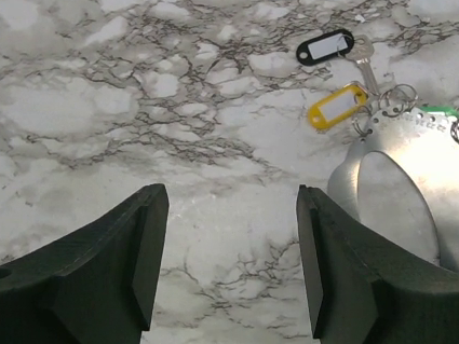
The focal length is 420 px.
Q: In a coordinate system for this image where y increases upward, would the silver key at (363, 51) get a higher y value than the yellow key at (327, 112)?
A: yes
Q: If you rotated this photo by 180 degrees, would the yellow key at (327, 112) be the lower of the two, compared with the silver key at (363, 51)?
A: no
Q: If you had to point to where the yellow key at (327, 112) is, would you point left or right of centre?
A: right
